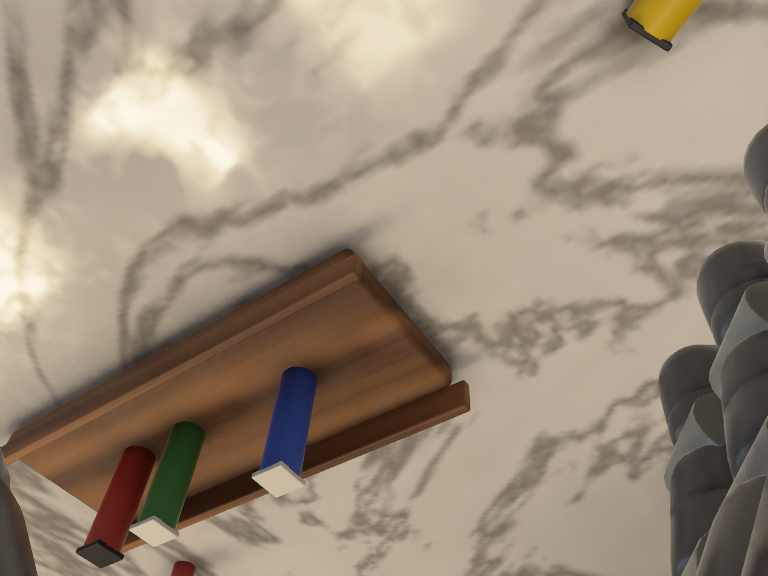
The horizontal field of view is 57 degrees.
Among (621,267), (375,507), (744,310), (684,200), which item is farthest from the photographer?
(375,507)

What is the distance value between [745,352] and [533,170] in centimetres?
29.4

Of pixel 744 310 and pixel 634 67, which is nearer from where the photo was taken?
pixel 744 310

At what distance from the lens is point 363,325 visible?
0.466 metres

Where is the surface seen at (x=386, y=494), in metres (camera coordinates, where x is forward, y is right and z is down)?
(0.611, 0.002, 0.179)

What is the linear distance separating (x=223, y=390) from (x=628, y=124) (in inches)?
12.80

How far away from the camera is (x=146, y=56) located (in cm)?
38.2

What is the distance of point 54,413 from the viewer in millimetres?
554

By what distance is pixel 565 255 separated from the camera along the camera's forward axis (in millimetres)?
448

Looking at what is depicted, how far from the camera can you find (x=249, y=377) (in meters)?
0.502

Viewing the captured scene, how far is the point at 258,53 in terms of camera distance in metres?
0.378

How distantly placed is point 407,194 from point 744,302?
300 millimetres

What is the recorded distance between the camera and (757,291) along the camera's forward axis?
0.140 m

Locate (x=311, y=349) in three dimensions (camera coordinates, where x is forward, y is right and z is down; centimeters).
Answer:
(48.2, -5.0, 4.2)

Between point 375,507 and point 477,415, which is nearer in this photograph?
point 477,415

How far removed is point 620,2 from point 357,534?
497 millimetres

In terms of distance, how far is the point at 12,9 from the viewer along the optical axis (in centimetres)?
37.0

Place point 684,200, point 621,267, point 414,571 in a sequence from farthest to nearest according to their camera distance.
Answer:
1. point 414,571
2. point 621,267
3. point 684,200

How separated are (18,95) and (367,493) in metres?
0.406

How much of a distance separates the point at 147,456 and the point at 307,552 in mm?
204

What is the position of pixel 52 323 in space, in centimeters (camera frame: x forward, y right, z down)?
(50.7, -23.9, 2.6)

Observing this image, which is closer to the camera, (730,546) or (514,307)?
(730,546)

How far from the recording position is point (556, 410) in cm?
53.5
